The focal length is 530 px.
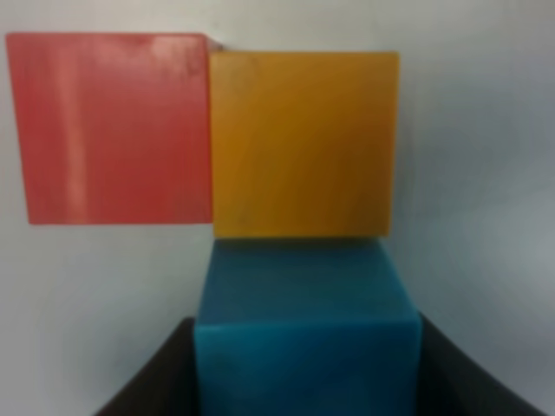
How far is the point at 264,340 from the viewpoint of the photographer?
0.096 m

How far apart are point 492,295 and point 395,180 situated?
4.9 centimetres

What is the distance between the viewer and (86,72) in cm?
11.7

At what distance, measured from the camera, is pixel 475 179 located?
158 millimetres

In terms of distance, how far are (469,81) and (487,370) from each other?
82 mm

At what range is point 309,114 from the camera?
4.75 inches

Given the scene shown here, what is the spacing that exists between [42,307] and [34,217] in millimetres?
45

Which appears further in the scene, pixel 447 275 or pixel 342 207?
pixel 447 275

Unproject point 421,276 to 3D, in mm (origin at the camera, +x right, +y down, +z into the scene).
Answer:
(44, 21, 165)

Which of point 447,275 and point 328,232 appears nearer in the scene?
point 328,232

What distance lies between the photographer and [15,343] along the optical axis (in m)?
0.160

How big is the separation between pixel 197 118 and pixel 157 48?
1.7 cm

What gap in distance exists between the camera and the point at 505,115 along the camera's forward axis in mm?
154

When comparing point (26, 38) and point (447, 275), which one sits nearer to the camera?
point (26, 38)

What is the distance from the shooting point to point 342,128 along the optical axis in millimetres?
122

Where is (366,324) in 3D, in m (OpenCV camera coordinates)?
(0.016, 0.021, 0.097)

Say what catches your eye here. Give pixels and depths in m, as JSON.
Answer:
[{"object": "blue cube", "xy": [305, 342], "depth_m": 0.096}]

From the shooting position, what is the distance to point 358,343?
0.320 feet
